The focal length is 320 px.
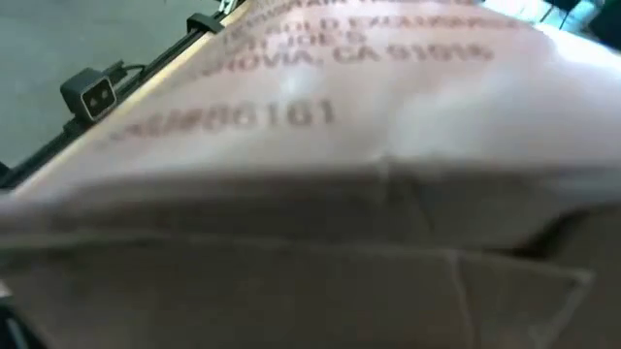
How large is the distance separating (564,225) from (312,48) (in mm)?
55

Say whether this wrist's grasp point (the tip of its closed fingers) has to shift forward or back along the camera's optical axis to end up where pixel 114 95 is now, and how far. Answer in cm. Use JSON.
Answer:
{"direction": "forward", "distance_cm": 28.5}

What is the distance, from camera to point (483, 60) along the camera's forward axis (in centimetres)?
6.0

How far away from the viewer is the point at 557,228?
0.155 feet

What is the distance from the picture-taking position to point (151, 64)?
18.38 inches

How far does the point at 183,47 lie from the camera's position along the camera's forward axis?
0.507 metres

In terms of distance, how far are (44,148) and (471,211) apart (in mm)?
446

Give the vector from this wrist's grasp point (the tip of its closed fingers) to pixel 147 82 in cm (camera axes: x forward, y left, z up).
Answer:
(33.7, 23.8, 15.3)

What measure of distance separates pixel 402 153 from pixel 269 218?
0.076 feet

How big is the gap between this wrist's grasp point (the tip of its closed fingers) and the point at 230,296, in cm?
6.0

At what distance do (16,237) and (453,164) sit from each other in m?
0.069

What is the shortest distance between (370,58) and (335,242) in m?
0.038

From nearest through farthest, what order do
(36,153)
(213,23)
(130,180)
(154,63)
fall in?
(130,180)
(36,153)
(154,63)
(213,23)

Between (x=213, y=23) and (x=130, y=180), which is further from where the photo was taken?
(x=213, y=23)

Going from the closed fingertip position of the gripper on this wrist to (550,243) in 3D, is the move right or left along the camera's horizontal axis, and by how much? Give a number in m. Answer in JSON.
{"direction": "right", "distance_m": 0.027}

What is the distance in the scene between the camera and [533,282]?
0.167 feet

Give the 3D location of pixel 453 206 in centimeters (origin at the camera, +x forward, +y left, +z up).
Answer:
(4.9, -2.3, -0.5)

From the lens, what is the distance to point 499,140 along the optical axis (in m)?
0.050

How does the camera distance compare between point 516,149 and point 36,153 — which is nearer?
point 516,149

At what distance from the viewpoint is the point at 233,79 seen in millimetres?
61

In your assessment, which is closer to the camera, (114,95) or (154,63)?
(114,95)

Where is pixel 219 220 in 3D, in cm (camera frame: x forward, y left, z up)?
(4.9, 1.4, -0.7)

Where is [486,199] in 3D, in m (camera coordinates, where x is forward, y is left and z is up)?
(0.048, -0.028, -0.003)

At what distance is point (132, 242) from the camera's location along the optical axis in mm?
48

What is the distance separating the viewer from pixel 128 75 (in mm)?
428

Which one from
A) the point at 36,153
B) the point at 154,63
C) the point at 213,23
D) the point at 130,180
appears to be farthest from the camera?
the point at 213,23
